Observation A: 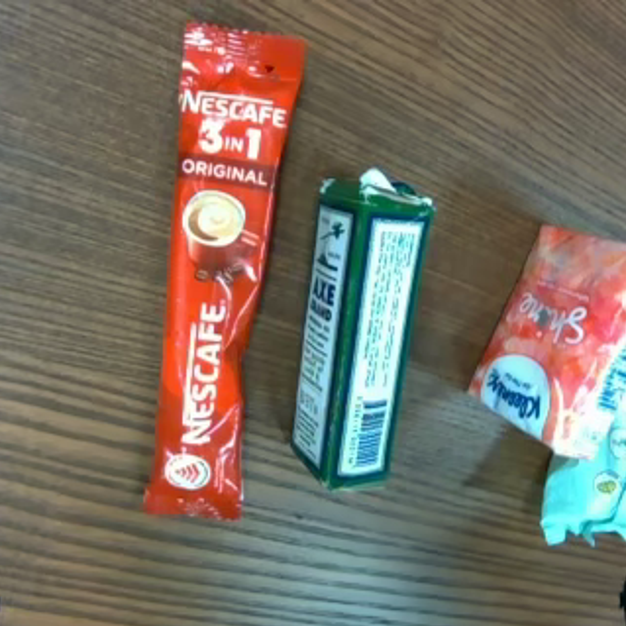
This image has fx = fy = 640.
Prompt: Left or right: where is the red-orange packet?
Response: right

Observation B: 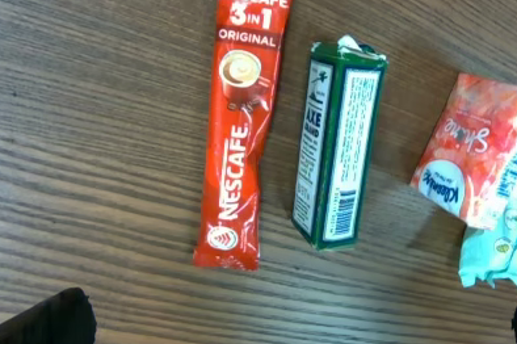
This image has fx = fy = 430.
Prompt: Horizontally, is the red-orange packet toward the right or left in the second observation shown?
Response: right

